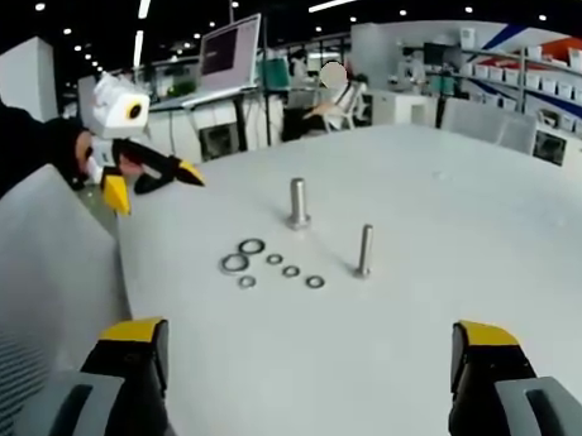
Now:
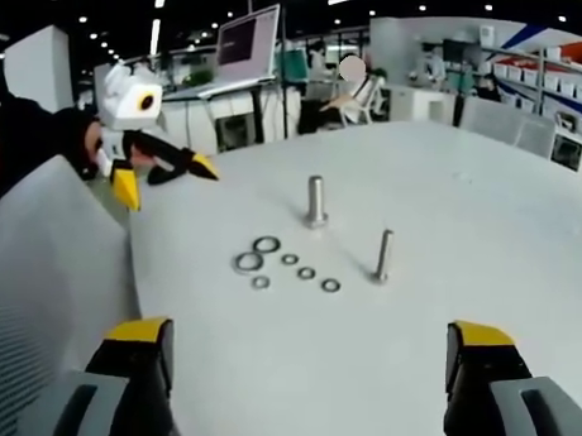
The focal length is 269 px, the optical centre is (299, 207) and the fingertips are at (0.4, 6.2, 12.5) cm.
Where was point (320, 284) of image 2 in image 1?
[304, 281]
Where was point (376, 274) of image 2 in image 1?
[359, 270]
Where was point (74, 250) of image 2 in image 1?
[65, 257]
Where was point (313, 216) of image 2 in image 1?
[295, 218]
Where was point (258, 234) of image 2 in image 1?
[243, 236]
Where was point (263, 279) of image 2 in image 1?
[249, 279]
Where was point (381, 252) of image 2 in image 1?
[362, 246]
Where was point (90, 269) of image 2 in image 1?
[80, 277]
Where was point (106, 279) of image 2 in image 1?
[96, 287]
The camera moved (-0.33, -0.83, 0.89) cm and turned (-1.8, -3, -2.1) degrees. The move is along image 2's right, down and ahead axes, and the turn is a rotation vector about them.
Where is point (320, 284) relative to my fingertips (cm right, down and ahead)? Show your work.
Match in image 1: (304, 281)
Lens distortion: too large to triangulate
Depth ≈ 25.9 cm
Right of the camera ≈ 2.0 cm
Down from the camera ≈ 7.7 cm
From the fingertips = (right, down, depth) − fingertips = (2.0, 7.7, 25.9) − (0.4, 6.2, 12.5) = (1.6, 1.5, 13.4) cm
Between the fingers? no
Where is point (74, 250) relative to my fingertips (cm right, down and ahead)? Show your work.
Match in image 1: (65, 257)
Lens distortion: too large to triangulate
Depth ≈ 20.4 cm
Right of the camera ≈ -23.7 cm
Down from the camera ≈ 4.6 cm
From the fingertips = (right, down, depth) − fingertips = (-23.7, 4.6, 20.4) − (0.4, 6.2, 12.5) = (-24.1, -1.6, 7.9) cm
Between the fingers? no
